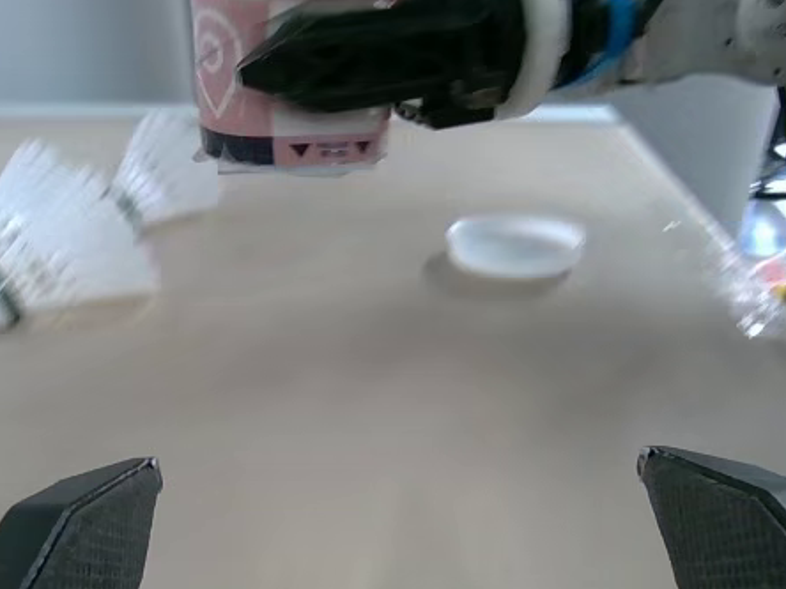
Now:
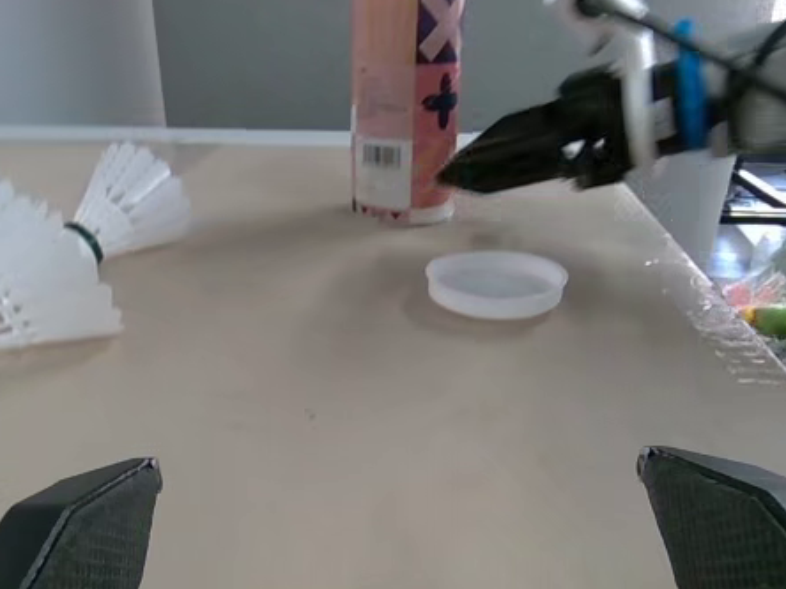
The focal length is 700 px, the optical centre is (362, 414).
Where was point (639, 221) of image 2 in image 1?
[656, 183]
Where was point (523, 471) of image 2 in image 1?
[533, 417]
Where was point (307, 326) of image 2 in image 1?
[332, 287]
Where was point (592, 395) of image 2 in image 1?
[603, 350]
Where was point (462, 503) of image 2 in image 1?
[475, 444]
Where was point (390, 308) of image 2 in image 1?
[412, 271]
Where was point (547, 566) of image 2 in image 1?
[551, 499]
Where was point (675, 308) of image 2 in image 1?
[691, 271]
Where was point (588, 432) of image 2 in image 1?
[597, 383]
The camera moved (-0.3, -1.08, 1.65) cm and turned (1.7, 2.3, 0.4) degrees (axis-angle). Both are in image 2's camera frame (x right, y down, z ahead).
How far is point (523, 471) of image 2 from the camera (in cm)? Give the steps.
In image 1: (533, 417)
Lens distortion: small
Without the rotation = (533, 417) rotated by (-1.7, -2.3, -0.4) degrees = (504, 437)
Parallax in y = 437 − 471 = -34 px
Pixels from centre = 437 − 414 = 23 px
Depth = (focal length × move down − pixels from centre × move ahead) ÷ parallax = (700 × (-1.08) − 23 × 1.65) ÷ (-34) = (-756 − 37.95) ÷ (-34) = -793.95 ÷ (-34) = 23.4 cm
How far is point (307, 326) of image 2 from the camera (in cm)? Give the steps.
In image 1: (332, 287)
Lens distortion: small
Without the rotation = (332, 287) rotated by (-1.7, -2.3, -0.4) degrees = (303, 308)
Parallax in y = 308 − 326 = -18 px
Pixels from centre = 308 − 414 = -106 px
Depth = (focal length × move down − pixels from centre × move ahead) ÷ parallax = (700 × (-1.08) − (-106) × 1.65) ÷ (-18) = (-756 − (-174.9)) ÷ (-18) = -581.1 ÷ (-18) = 32.3 cm
